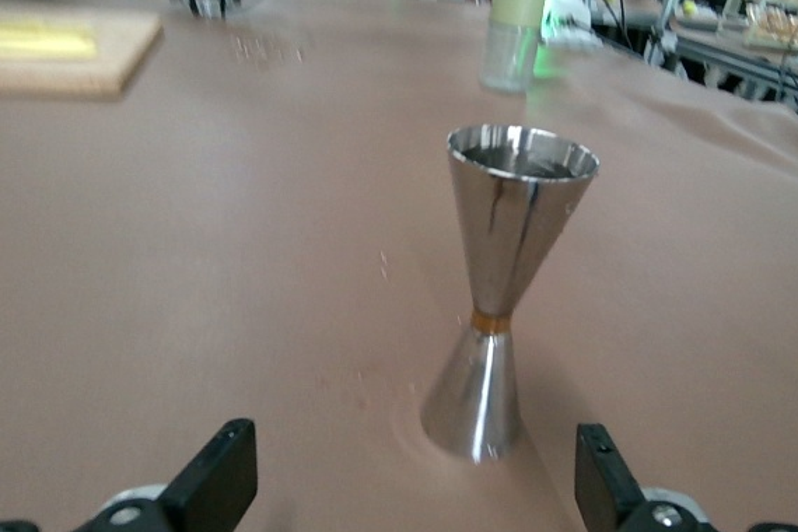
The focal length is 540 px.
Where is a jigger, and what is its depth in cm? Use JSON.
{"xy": [521, 179], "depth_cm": 15.0}
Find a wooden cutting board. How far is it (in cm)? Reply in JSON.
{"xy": [126, 32], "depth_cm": 64.6}
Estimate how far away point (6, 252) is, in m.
0.27
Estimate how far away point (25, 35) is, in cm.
54.4
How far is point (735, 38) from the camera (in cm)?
198.3
